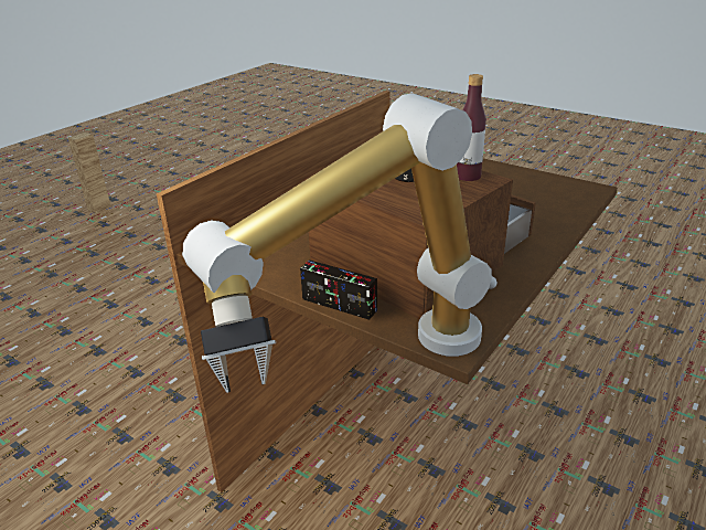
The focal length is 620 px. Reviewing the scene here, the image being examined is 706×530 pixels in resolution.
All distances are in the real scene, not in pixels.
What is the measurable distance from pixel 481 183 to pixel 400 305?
1.089 ft

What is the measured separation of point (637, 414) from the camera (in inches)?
93.40

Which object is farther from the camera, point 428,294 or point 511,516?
point 511,516

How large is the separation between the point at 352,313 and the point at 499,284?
0.366 meters

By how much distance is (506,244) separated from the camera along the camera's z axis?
1.560m

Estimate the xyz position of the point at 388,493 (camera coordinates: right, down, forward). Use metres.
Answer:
(0.121, 0.772, 2.092)

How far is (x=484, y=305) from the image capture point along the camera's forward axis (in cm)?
139.7

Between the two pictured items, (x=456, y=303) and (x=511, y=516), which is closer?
(x=456, y=303)

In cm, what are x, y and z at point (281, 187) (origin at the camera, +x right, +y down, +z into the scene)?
(-21.9, -24.0, 190.4)

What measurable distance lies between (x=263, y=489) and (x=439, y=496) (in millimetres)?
600

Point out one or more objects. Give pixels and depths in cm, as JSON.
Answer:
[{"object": "box", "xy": [339, 289], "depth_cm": 136.0}, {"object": "bottle", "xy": [477, 115], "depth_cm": 134.5}]

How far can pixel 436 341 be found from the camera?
4.063 ft

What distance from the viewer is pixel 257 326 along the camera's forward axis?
1.015 m

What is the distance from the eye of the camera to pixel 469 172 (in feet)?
4.625

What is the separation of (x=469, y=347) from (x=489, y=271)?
6.47 inches

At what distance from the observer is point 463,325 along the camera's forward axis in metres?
1.246

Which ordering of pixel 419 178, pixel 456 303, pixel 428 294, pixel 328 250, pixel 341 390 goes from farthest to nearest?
pixel 341 390 → pixel 328 250 → pixel 428 294 → pixel 456 303 → pixel 419 178

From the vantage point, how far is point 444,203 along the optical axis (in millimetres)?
1063
